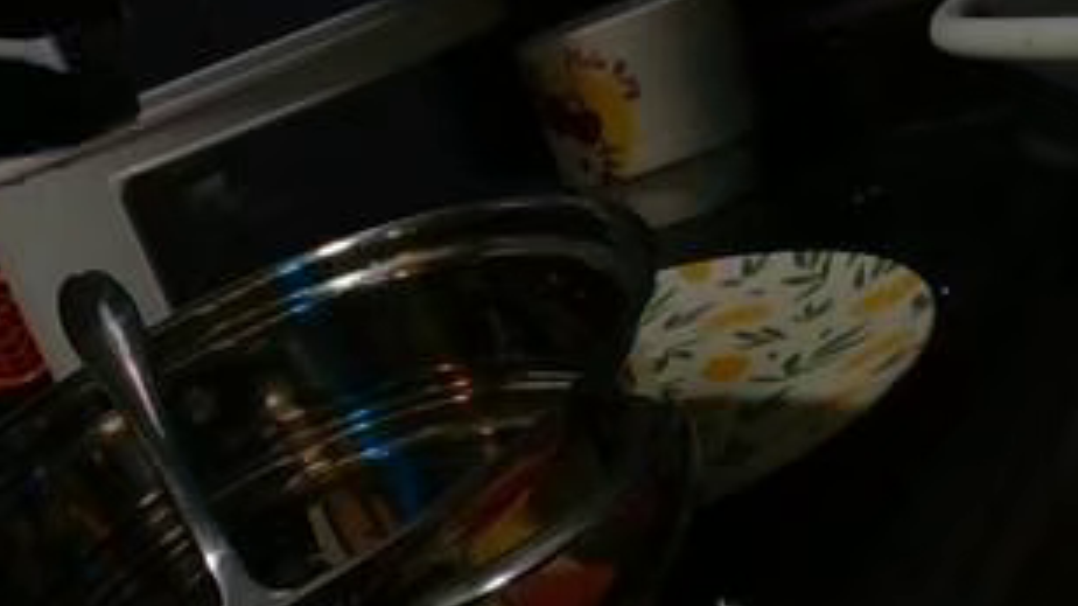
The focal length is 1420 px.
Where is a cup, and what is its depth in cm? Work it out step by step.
Pixel: (638, 89)
Endpoints: (546, 138), (743, 66)
Span in the image = √((743 - 546)² + (138 - 66)²) = 210 px
Real span ≈ 7.8 cm
Distance = focal length · real span / span in the image = 1420 · 7.8 / 210 = 52.7 cm
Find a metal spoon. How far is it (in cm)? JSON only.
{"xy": [103, 317], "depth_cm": 24.5}
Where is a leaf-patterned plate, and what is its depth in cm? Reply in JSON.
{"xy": [778, 345], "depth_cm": 37.5}
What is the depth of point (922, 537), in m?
0.290
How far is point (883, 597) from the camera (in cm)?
27.7
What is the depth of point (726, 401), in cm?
35.5
